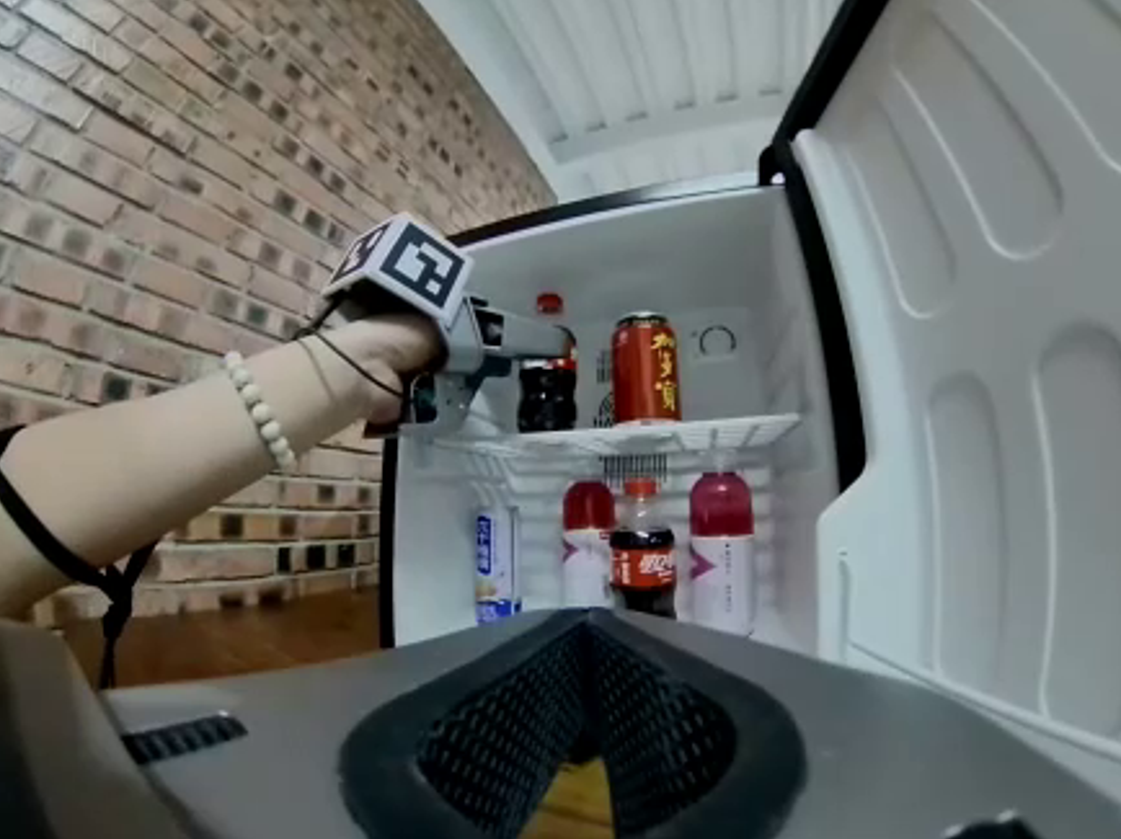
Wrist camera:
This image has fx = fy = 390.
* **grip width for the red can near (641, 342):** 6.1 cm.
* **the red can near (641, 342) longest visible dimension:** 10.6 cm.
